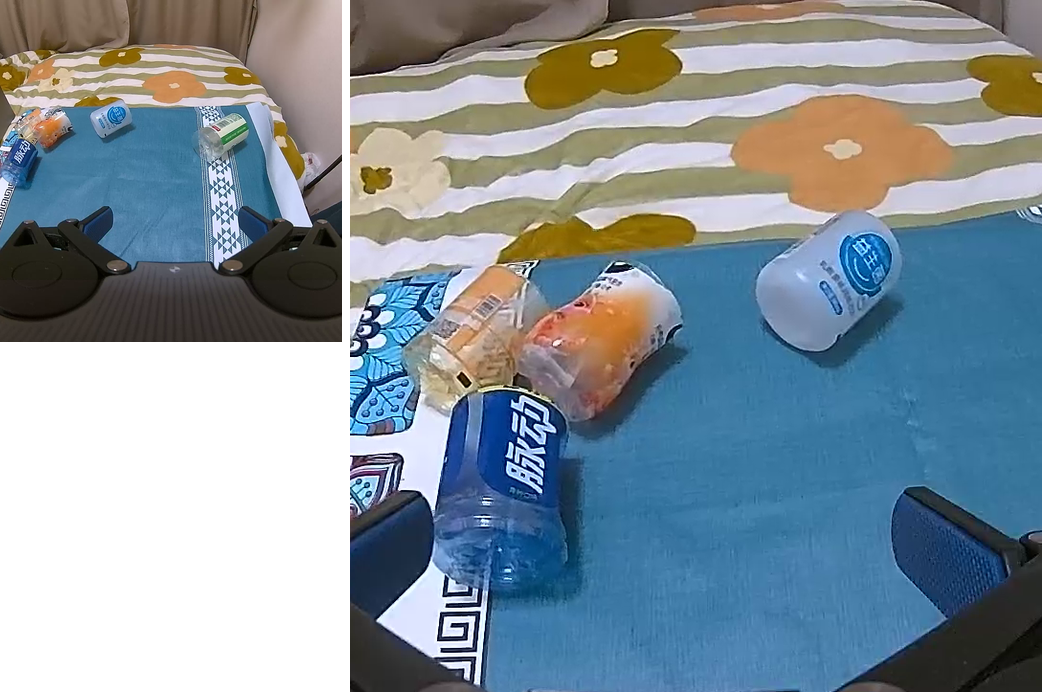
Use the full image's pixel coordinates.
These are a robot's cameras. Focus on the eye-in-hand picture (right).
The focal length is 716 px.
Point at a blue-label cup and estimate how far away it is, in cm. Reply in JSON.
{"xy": [502, 484], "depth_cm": 30.9}
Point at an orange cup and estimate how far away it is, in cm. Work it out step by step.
Location: (601, 340)
Edge pixels: (563, 304), (637, 370)
Apparent size = sqrt((637 - 563)^2 + (370 - 304)^2) = 99 px
True size: about 5.4 cm
Depth = focal length * true size / apparent size = 716 * 5.4 / 99 = 39.1 cm
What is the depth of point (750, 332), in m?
0.441
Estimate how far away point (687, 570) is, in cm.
33.4
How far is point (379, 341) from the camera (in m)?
0.474
